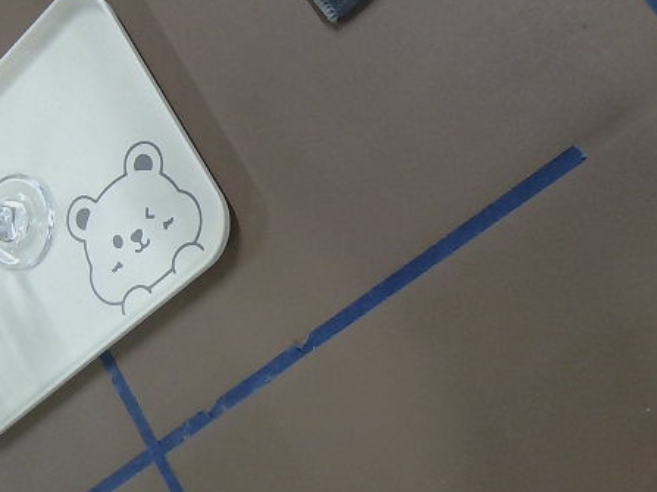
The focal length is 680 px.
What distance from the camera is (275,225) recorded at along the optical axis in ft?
1.364

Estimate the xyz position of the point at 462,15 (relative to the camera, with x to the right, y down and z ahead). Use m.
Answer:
(0.073, -0.127, 0.370)

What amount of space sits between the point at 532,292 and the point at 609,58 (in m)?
0.125

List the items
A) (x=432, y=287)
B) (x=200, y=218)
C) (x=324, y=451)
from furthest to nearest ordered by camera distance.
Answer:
(x=200, y=218)
(x=324, y=451)
(x=432, y=287)

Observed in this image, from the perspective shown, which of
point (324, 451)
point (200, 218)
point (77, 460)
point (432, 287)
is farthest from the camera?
point (77, 460)

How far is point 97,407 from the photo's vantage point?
18.54 inches

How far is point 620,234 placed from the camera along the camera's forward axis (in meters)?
0.336

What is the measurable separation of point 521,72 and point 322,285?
16.3 cm

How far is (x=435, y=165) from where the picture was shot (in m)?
0.375

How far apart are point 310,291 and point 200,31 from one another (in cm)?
18.4

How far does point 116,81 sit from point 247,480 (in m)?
0.277

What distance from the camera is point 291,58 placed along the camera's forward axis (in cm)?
41.2

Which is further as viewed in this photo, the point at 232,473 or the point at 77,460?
the point at 77,460

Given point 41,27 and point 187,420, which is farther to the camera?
point 41,27

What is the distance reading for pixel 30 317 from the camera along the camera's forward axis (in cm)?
49.6

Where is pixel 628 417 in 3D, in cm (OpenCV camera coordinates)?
(14.8, 8.5, 33.4)

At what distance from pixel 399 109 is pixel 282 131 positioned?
0.075 meters

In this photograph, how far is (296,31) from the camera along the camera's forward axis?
411 millimetres

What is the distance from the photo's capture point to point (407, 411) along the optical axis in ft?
1.248

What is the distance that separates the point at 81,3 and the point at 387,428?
1.153ft

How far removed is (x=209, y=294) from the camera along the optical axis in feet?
1.426

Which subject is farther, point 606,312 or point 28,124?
point 28,124

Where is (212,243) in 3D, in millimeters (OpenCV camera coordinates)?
(-73, -2, 430)
